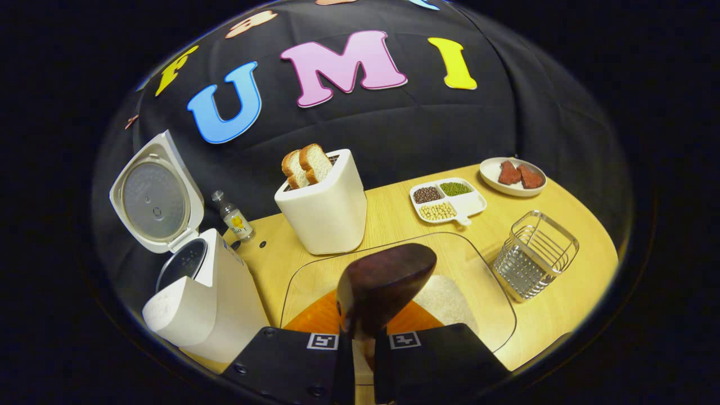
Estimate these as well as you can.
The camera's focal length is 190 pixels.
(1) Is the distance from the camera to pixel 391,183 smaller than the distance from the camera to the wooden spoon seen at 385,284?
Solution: No.
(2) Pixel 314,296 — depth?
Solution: That's 0.254 metres.
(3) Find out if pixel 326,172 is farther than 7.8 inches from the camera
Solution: Yes.
